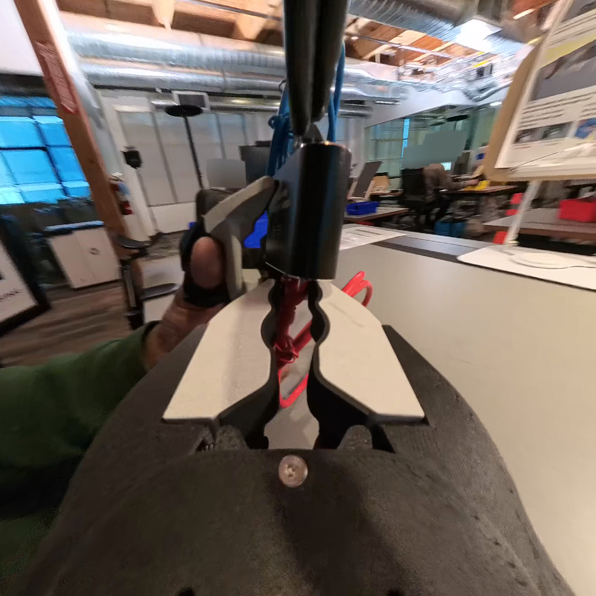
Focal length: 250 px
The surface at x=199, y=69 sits 4.21m from the camera.
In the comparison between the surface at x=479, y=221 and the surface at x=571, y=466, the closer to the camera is the surface at x=571, y=466.
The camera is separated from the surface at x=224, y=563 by 0.04m.
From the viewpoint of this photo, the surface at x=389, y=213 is 2.62m away.
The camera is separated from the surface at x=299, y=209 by 0.10m.
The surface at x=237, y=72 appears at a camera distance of 4.47m.
